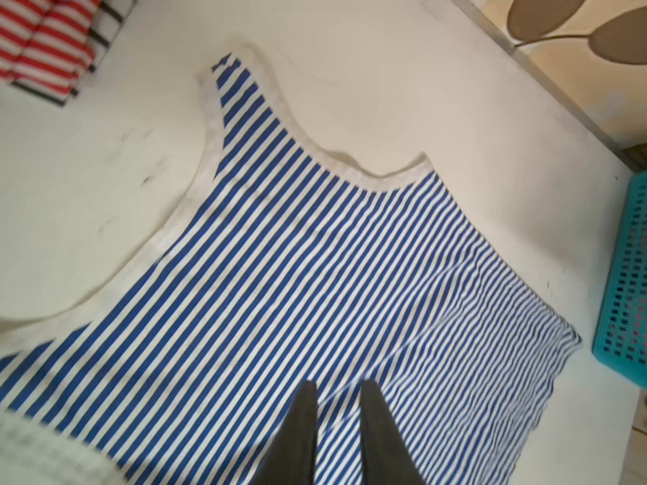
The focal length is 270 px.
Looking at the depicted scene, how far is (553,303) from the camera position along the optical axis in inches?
13.88

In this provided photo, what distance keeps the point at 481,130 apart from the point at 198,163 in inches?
11.54

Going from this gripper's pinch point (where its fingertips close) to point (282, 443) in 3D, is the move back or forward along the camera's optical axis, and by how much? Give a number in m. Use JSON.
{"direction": "back", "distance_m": 0.027}

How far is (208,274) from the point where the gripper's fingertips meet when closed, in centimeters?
15.8

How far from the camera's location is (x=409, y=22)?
0.854 ft

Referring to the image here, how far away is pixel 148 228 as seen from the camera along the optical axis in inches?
8.02

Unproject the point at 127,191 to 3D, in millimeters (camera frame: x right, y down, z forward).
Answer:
(-137, -34, 199)

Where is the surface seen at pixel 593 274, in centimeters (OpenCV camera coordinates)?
(40.3, 4.4, 37.8)

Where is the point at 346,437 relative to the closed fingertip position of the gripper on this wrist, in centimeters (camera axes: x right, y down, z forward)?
(1.8, 12.7, 16.8)

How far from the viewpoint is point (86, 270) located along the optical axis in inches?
7.66

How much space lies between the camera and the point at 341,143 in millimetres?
245

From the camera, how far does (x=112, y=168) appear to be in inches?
7.70

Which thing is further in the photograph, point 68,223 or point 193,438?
point 193,438

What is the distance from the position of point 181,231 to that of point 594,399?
2.000 ft

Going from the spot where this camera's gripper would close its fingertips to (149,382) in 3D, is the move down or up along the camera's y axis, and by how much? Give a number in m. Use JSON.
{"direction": "down", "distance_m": 0.046}

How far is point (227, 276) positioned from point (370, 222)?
0.440ft

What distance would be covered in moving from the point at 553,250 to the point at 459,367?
0.203m

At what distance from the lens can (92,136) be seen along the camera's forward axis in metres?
0.191

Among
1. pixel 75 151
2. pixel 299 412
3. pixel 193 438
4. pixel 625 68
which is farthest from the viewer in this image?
pixel 625 68

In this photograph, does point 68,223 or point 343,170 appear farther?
point 343,170

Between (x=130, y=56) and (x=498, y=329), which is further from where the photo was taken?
(x=498, y=329)

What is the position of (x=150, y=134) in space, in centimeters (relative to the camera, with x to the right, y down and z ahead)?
(-12.3, -7.2, 20.1)

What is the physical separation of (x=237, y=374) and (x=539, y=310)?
37.8cm

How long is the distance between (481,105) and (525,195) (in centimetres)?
12.1

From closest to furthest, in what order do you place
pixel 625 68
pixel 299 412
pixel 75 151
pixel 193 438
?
pixel 299 412 < pixel 75 151 < pixel 193 438 < pixel 625 68

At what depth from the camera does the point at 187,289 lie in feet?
0.701

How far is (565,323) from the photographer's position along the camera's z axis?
36.3cm
